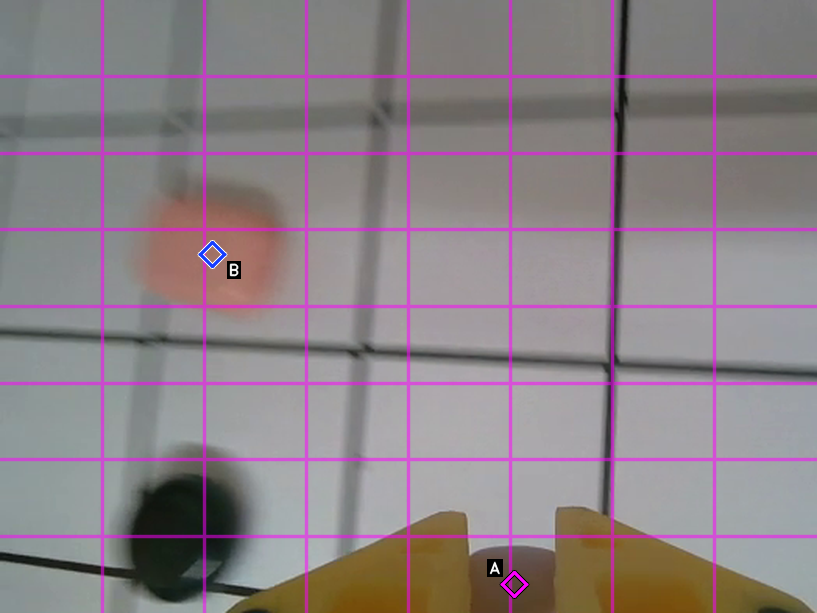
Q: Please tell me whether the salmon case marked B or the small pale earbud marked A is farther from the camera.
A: The salmon case
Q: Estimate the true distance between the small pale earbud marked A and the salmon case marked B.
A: 20.5cm
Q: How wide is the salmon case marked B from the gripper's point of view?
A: 5.7cm
